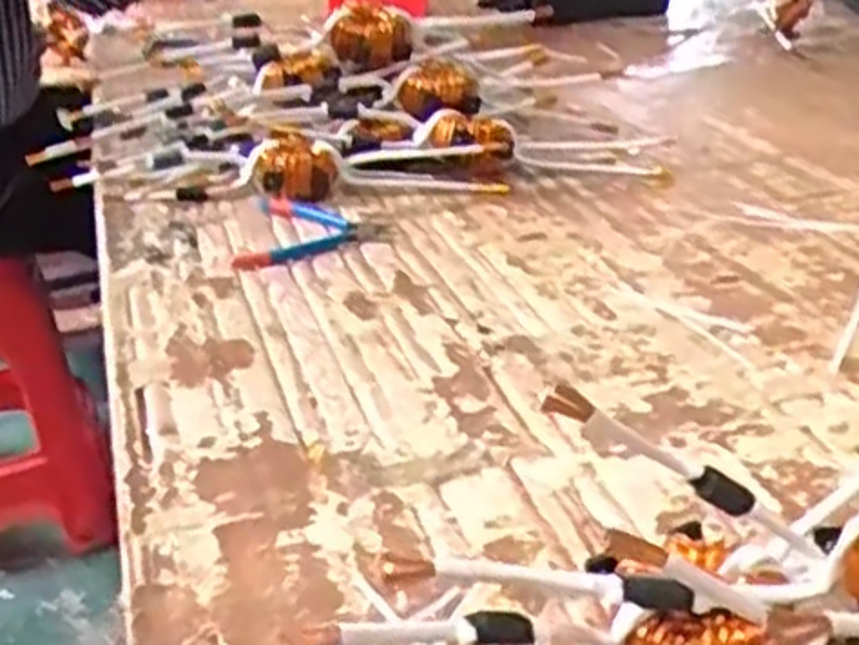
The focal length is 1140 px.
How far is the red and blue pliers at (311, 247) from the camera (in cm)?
101.2
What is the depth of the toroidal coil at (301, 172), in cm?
109.6
